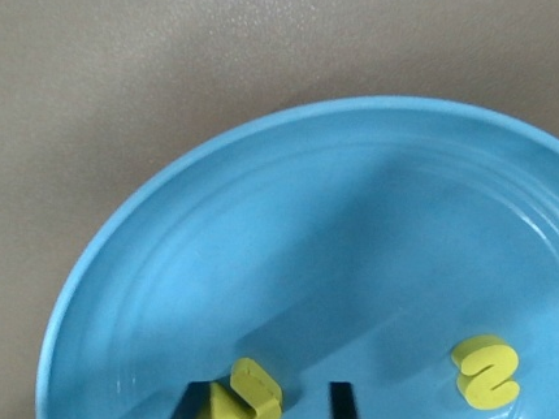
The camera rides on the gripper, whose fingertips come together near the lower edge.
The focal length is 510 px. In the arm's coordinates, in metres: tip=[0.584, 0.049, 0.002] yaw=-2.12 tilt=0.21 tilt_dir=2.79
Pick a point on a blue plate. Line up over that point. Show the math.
Blue plate: at (336, 240)
Spot straight below the gripper: (268, 409)
Gap right in the image ≈ 0.023 m
Gap up in the image ≈ 0.055 m
Image right, in the arm's axes = (cos(yaw), sin(yaw)) = (cos(-2.12), sin(-2.12)) = (-0.522, -0.853)
Image up, in the arm's axes = (-sin(yaw), cos(yaw)) = (0.853, -0.522)
Move = gap right × image right + gap up × image up = 0.023 × (-0.522, -0.853) + 0.055 × (0.853, -0.522) = (0.035, -0.048) m
Target = tip + move = (0.584, 0.049) + (0.035, -0.048) = (0.619, 0.001) m
Length of the move = √(0.035² + (-0.048)²) = 0.059 m
Already lined up (within 0.02 m)? 0.059 ≥ 0.02, so no
